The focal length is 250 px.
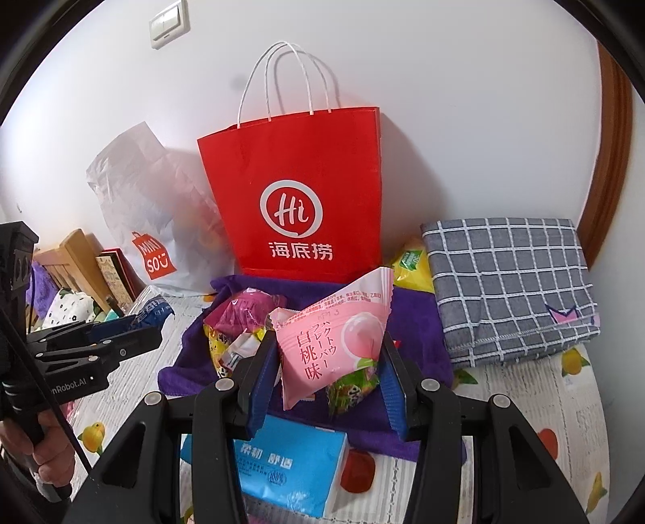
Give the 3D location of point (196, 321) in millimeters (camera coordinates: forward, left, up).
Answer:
(323, 191, -68)

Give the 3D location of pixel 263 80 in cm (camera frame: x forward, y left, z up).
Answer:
(27.7, 9.6, 28.8)

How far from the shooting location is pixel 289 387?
100 mm

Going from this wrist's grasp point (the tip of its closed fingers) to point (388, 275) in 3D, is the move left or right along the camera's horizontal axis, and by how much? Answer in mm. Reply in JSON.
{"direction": "right", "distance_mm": 28}

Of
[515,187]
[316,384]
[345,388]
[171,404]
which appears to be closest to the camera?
[171,404]

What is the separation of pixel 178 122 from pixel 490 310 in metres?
0.591

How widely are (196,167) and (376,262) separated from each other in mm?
364

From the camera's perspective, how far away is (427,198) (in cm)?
37.1

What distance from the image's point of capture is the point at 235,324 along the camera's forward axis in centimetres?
30.8

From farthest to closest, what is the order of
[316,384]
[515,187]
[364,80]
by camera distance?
[515,187]
[364,80]
[316,384]

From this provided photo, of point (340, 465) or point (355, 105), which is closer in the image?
point (340, 465)

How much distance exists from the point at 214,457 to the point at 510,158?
46.9cm

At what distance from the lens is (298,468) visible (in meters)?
0.160

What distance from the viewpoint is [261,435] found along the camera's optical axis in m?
0.185

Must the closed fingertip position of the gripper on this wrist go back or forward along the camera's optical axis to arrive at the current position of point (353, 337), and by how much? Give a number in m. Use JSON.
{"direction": "back", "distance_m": 0.035}

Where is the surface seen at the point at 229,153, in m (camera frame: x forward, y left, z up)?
(0.261, 0.120, 0.148)

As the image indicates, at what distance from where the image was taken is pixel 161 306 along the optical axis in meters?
0.163

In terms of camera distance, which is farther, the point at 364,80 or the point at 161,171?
the point at 161,171

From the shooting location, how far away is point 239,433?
0.061 meters

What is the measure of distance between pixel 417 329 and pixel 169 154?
0.453 m

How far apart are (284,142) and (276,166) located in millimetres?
31

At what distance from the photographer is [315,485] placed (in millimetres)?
148

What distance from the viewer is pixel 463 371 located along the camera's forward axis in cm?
26.2

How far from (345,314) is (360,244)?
22.9cm

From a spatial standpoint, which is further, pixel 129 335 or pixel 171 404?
pixel 129 335

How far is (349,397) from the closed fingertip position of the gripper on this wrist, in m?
0.134

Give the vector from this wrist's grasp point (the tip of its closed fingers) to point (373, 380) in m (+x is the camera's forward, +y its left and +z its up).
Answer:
(0.118, -0.049, -0.077)
